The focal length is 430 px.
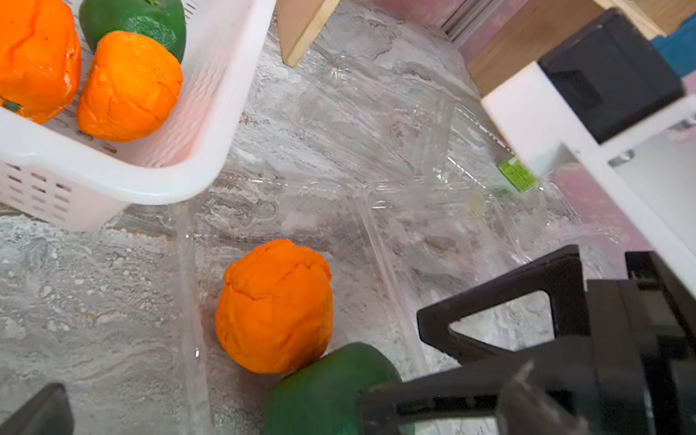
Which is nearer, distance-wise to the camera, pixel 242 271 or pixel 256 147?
pixel 242 271

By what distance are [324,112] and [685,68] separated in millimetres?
329

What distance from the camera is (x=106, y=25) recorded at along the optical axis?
0.246m

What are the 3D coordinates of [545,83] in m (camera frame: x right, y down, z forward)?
(0.060, -0.040, 0.140)

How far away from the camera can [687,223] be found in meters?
0.144

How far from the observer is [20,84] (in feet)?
0.605

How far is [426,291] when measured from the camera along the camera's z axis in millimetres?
390

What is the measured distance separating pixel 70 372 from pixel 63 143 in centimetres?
11.6

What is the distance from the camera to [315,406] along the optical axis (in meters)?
0.210

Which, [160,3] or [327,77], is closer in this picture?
[160,3]

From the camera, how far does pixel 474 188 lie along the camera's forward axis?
53.8cm

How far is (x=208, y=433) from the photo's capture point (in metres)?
0.228

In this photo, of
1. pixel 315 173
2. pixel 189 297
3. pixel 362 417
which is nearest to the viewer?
pixel 362 417

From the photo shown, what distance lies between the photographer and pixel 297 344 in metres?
0.231

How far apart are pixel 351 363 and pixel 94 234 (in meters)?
0.155

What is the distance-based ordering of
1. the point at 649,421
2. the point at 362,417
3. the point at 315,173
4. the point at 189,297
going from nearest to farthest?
the point at 649,421, the point at 362,417, the point at 189,297, the point at 315,173

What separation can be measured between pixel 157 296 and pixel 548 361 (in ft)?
0.636

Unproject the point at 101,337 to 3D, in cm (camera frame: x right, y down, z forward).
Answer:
(-12.5, 5.6, 21.4)

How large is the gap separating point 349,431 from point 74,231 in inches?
6.65

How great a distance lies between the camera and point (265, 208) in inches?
12.71

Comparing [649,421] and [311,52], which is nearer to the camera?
[649,421]

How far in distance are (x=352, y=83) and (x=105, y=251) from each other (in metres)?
0.343

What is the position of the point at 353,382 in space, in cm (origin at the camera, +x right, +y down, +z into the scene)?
(0.0, 7.0, 21.7)
